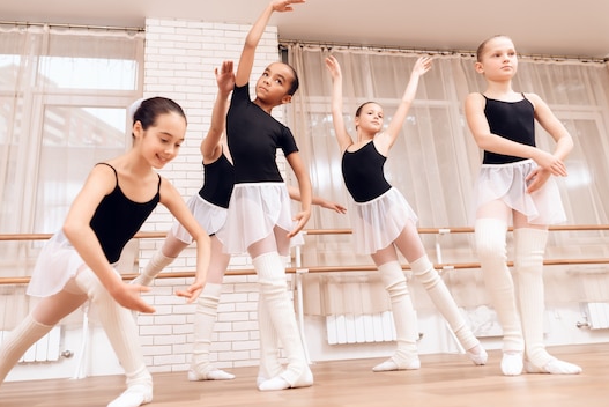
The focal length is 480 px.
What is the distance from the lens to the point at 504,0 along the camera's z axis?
142 inches

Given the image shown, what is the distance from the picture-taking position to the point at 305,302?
3154mm

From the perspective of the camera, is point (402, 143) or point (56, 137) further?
point (402, 143)

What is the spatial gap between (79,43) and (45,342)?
6.93ft

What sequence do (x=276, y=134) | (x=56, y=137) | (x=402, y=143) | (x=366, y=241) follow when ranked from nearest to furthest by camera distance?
(x=276, y=134)
(x=366, y=241)
(x=56, y=137)
(x=402, y=143)

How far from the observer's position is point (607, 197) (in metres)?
3.97

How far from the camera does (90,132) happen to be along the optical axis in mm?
3204

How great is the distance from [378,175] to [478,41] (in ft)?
8.50

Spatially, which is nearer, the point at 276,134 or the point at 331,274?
the point at 276,134

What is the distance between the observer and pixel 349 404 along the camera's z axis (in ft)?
3.58

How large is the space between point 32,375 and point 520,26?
4.30 m

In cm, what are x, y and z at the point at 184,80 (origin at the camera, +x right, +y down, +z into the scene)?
(-86, -88, 340)

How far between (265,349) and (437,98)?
116 inches

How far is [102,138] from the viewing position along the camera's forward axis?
321cm

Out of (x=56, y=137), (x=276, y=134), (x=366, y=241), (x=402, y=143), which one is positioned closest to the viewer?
(x=276, y=134)

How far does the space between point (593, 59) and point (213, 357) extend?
13.7ft

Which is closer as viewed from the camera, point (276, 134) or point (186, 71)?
point (276, 134)

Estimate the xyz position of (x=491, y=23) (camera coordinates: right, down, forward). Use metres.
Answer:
(1.48, -1.43, 3.88)

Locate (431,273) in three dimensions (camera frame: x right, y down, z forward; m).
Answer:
(0.54, 0.30, 2.07)

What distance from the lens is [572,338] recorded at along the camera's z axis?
11.7 feet

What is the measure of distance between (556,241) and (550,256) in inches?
5.3

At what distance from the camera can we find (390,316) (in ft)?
10.7

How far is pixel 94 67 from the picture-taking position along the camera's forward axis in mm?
3403
